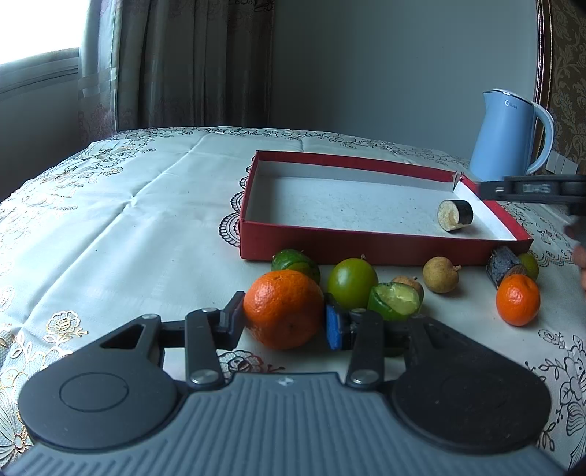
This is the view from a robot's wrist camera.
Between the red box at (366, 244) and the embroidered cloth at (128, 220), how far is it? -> roughly 227 mm
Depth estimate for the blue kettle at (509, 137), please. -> roughly 432 mm
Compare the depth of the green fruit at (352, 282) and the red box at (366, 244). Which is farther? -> the red box
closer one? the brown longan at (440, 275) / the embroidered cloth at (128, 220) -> the brown longan
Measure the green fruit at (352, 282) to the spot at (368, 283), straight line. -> roughly 11 mm
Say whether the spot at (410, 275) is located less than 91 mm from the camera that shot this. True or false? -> false
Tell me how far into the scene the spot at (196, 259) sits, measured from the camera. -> roughly 208 mm
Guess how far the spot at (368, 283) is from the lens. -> roughly 161 mm
